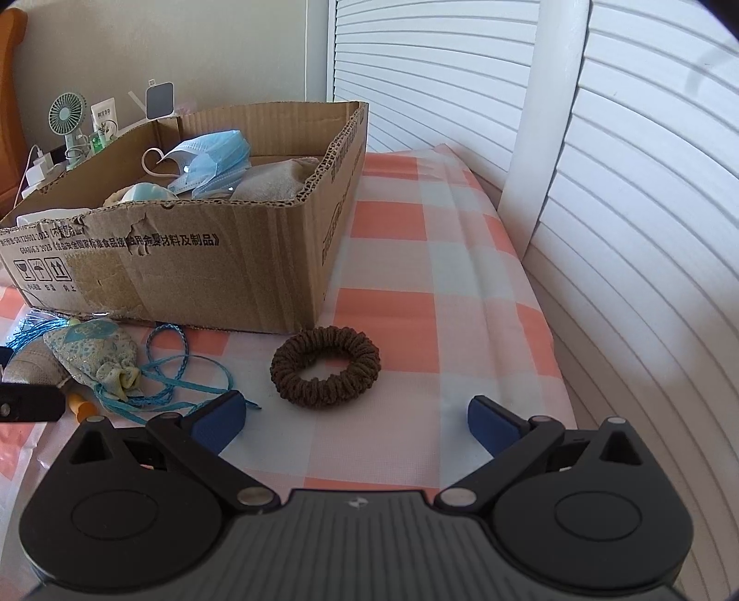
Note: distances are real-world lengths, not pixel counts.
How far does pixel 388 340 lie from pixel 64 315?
0.23 m

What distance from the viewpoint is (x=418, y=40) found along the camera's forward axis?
0.38 meters

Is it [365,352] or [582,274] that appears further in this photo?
[582,274]

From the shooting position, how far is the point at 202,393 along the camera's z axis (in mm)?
154

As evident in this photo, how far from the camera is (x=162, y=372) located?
16.0 centimetres

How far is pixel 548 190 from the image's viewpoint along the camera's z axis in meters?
0.24

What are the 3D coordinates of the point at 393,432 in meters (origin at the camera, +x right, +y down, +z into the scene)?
(0.015, 0.049, 0.140)

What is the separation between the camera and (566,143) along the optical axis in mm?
206

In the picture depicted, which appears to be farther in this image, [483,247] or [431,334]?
[483,247]

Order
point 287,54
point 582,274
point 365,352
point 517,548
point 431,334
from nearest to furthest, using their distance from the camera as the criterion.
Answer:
point 517,548
point 365,352
point 431,334
point 582,274
point 287,54

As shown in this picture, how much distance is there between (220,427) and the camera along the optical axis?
0.344 feet

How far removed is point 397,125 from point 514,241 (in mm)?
362

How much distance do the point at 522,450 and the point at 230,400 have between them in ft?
0.33

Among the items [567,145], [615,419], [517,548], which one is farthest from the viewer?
[567,145]

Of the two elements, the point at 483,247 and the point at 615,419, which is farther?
the point at 483,247

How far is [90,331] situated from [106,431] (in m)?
0.11

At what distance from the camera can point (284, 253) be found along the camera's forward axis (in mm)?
135

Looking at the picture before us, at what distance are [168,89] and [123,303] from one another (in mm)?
634

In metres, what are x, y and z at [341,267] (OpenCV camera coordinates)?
(-0.010, -0.031, 0.217)

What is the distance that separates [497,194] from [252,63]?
0.79m

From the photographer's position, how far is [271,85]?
774 mm

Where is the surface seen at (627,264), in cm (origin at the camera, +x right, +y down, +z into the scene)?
(19.0, -3.7, 18.5)

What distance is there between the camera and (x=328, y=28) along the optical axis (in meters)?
0.67
